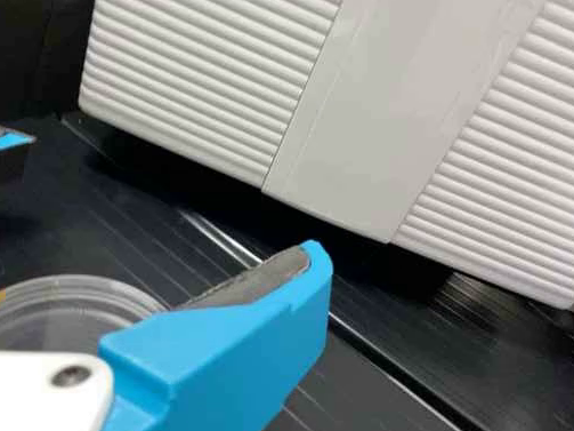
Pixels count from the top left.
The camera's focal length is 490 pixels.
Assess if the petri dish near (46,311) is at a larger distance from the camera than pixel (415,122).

no

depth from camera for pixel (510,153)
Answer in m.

0.271 metres

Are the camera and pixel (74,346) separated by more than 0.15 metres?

yes

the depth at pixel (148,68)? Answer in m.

0.280 metres

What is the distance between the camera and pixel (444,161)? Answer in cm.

27.7 centimetres

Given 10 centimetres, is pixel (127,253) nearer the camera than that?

no

